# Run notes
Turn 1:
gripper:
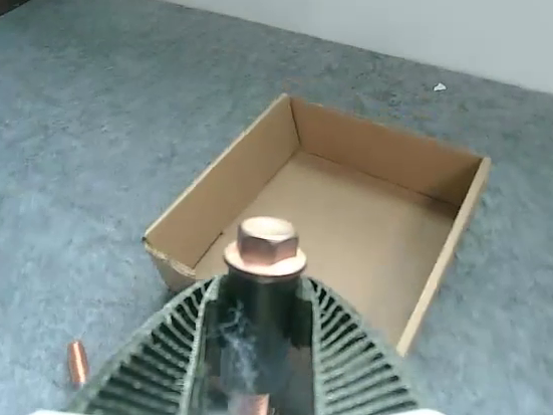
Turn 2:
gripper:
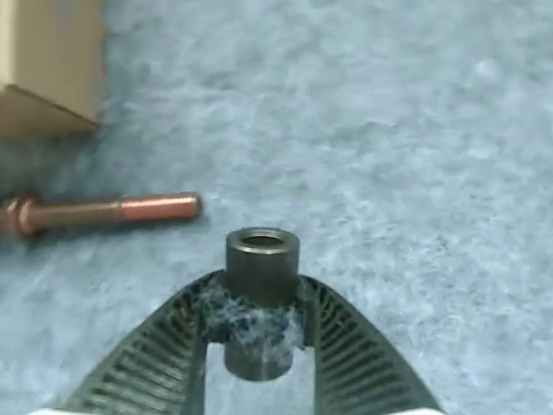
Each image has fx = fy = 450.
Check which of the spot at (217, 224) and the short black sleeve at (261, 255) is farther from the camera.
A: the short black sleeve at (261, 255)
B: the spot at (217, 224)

B

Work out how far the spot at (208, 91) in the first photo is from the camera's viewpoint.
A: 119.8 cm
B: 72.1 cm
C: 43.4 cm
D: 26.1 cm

C

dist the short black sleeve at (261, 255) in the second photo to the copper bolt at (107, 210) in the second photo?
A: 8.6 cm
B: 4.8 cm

A

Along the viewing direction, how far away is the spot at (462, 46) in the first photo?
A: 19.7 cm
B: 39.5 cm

B

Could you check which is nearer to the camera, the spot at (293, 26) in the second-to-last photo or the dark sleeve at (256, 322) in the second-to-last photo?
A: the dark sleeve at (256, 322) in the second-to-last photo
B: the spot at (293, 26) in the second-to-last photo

A

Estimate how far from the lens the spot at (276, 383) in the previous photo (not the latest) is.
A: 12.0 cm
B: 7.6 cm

A

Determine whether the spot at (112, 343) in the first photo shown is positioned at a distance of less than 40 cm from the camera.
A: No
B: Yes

B

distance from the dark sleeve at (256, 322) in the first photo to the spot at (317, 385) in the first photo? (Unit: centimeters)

3.0 cm.

